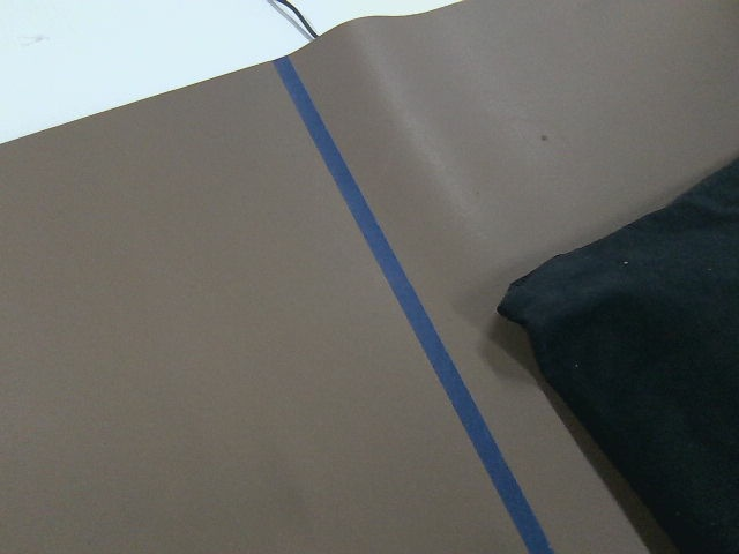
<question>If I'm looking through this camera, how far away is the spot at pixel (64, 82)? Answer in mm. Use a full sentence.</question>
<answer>Relative to the camera, the spot at pixel (64, 82) sits at a depth of 434 mm.</answer>
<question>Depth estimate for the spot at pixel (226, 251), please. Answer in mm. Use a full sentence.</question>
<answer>From where the picture was taken, the spot at pixel (226, 251) is about 279 mm away.</answer>
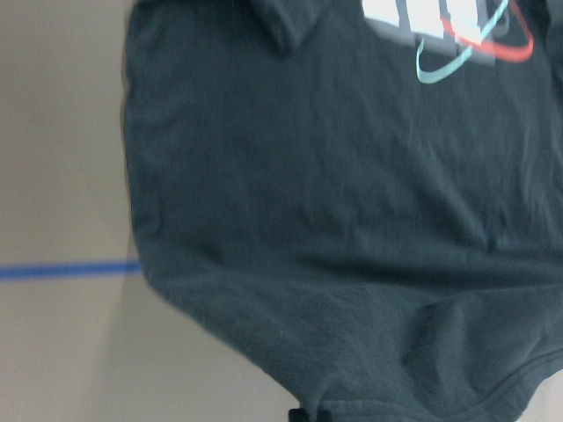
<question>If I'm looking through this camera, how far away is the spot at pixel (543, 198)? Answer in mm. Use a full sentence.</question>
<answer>Relative to the camera, the spot at pixel (543, 198) sits at a depth of 440 mm.</answer>
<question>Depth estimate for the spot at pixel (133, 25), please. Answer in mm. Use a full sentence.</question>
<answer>From where the picture was taken, the spot at pixel (133, 25) is about 289 mm away.</answer>
